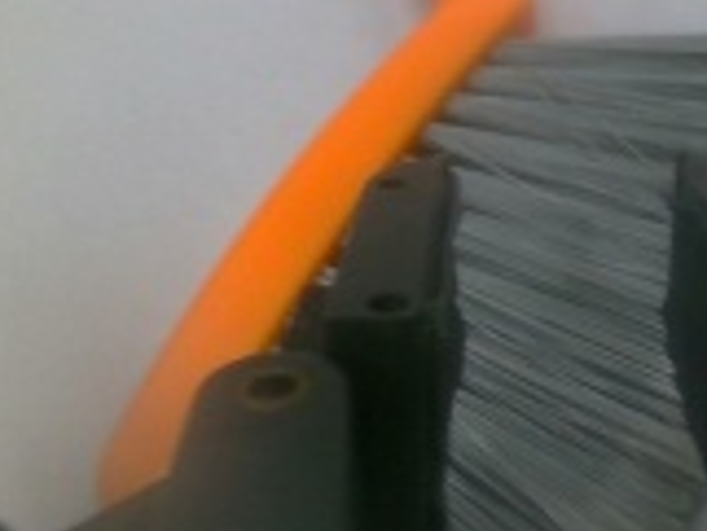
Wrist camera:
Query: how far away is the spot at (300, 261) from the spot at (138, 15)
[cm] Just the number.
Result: 8.7
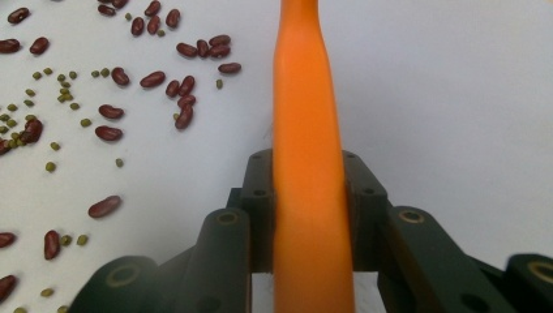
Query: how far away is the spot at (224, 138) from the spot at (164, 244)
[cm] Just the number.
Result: 6.6
